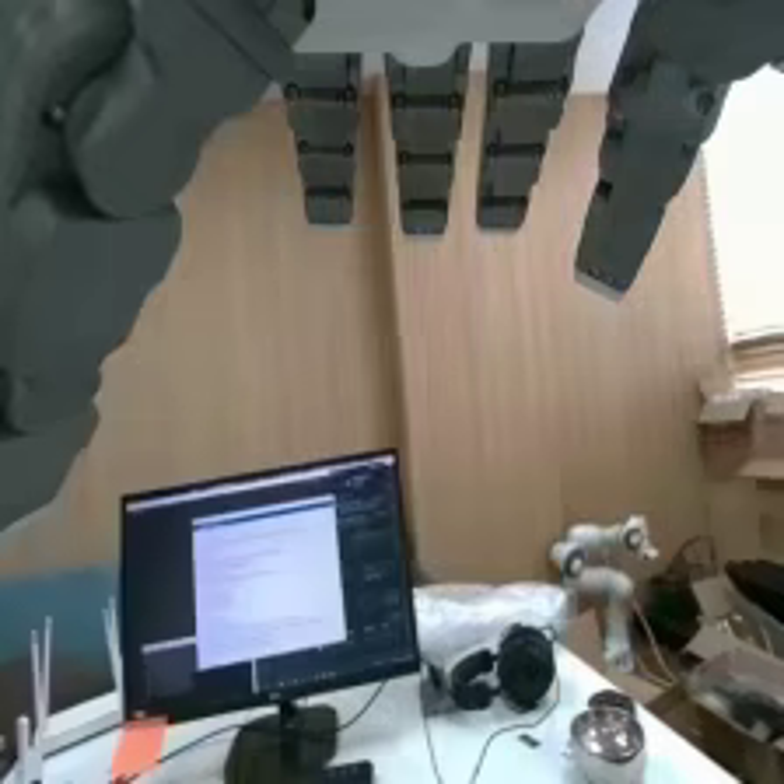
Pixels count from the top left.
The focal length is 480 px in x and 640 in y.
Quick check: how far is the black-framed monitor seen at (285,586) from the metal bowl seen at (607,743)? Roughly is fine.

58 centimeters

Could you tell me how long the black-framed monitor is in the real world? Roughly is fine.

54 centimeters

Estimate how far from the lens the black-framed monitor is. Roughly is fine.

91 centimeters

